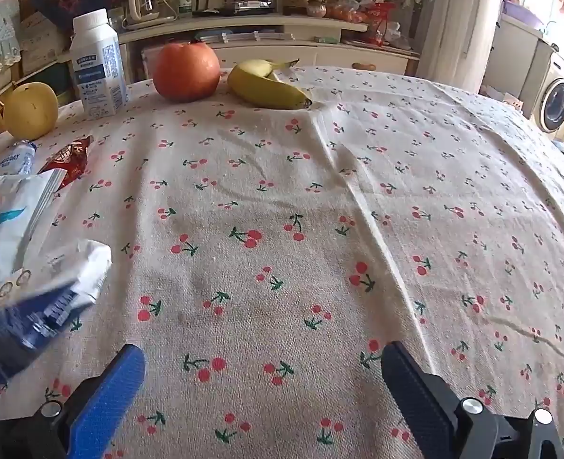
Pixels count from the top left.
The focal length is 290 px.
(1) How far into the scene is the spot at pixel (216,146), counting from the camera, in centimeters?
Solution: ~23.1 cm
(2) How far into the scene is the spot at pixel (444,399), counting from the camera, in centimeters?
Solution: ~6.4 cm
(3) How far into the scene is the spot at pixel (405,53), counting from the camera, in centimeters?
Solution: ~126.9 cm
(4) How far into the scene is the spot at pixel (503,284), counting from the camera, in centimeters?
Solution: ~14.2 cm
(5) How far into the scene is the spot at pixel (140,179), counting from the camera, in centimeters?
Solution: ~19.9 cm
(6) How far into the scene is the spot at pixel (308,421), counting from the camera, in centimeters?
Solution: ~9.3 cm
